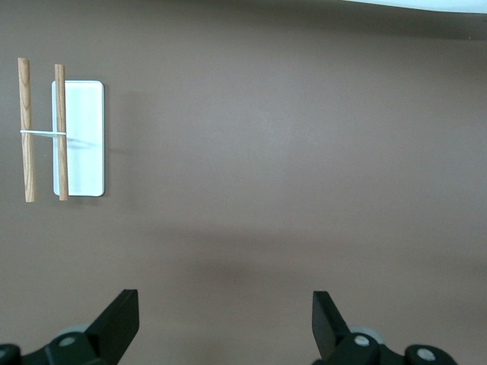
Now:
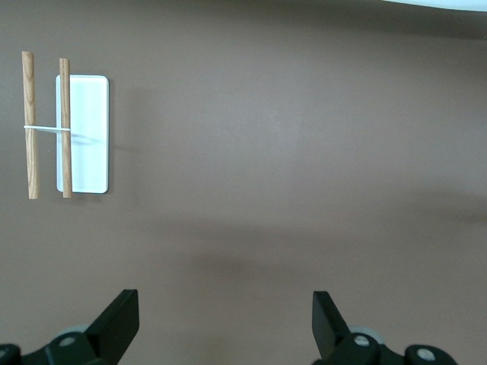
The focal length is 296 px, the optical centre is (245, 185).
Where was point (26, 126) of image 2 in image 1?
[22, 131]
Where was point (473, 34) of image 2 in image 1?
[458, 35]
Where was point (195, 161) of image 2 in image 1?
[189, 163]
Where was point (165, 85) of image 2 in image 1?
[159, 89]
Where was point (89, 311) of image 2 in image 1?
[86, 313]
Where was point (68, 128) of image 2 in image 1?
[64, 133]
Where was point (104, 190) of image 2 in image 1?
[100, 193]
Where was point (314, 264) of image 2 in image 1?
[308, 262]
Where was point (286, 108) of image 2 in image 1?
[278, 109]
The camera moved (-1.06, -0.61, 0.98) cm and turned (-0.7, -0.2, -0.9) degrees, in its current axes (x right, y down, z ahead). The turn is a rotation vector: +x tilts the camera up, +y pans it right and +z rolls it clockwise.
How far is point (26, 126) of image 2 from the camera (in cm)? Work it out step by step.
In image 1: (22, 131)
Lens distortion: small
Corrected for the turn = (22, 131) rotated by (0.7, 0.2, 0.9) degrees = (24, 124)
Disparity in x = 24 - 26 = -2 px, too small to triangulate
Estimated depth ~ 47.5 cm
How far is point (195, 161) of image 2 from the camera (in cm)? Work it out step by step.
In image 1: (189, 163)
Lens distortion: small
Corrected for the turn = (189, 163) rotated by (0.7, 0.2, 0.9) degrees = (190, 159)
Disparity in x = 190 - 195 = -5 px, too small to triangulate
Estimated depth ~ 60.0 cm
